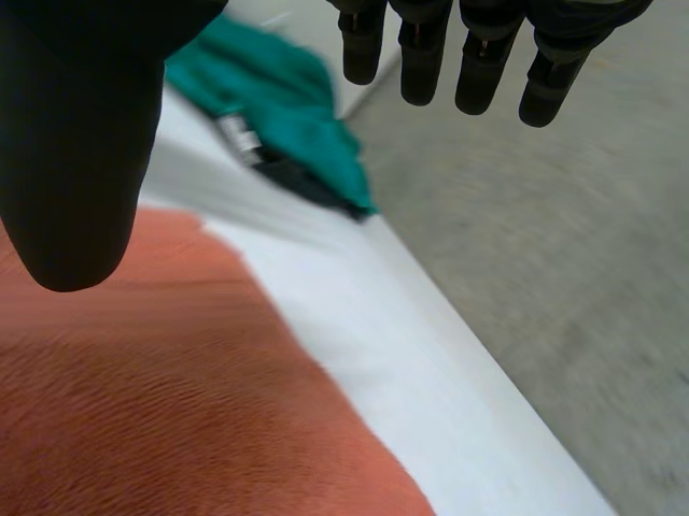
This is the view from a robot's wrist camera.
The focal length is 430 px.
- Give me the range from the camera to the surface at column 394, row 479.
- Around 10.0 in.
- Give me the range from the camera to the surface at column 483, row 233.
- Around 26.9 in.
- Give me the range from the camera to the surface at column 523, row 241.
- Around 25.3 in.
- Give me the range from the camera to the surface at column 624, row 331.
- Around 21.5 in.
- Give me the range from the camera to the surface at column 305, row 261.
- Around 15.7 in.
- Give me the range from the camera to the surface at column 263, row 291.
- Around 12.1 in.
